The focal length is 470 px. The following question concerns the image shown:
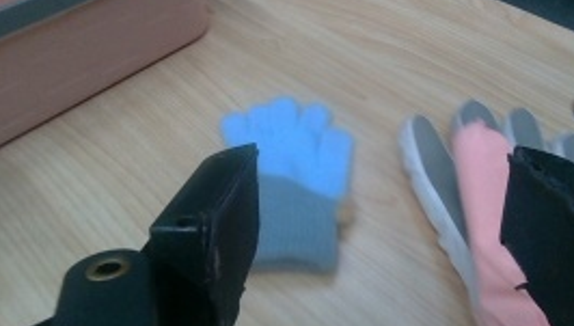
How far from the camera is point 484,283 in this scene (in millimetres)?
198

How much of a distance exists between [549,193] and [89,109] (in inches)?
13.25

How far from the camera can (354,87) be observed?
1.146ft

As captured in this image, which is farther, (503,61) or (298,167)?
(503,61)

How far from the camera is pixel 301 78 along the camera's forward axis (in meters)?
0.36

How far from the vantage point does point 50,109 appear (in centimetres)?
34.1

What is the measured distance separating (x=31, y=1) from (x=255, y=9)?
0.624 feet

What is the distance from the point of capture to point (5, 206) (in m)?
0.30

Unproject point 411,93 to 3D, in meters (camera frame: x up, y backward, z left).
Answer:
(0.051, -0.340, -0.093)

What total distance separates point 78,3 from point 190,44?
106mm

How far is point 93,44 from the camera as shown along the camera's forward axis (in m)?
0.33

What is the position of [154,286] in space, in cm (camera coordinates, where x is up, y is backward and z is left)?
(-1.8, -7.0, 1.9)

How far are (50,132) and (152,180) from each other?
0.300 ft

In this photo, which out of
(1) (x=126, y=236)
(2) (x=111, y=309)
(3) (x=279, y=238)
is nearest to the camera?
(2) (x=111, y=309)

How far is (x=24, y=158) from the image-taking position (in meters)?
0.33

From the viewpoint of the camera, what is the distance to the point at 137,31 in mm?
352

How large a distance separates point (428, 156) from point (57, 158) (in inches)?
9.42

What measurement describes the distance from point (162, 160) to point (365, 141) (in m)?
0.13

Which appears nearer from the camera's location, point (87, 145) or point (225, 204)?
point (225, 204)

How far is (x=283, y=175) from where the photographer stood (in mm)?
286

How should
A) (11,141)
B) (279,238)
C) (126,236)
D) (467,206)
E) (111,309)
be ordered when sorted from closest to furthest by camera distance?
(111,309), (467,206), (279,238), (126,236), (11,141)

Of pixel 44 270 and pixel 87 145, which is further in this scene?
pixel 87 145

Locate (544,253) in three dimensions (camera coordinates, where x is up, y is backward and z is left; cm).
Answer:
(-1.6, -7.9, -4.6)
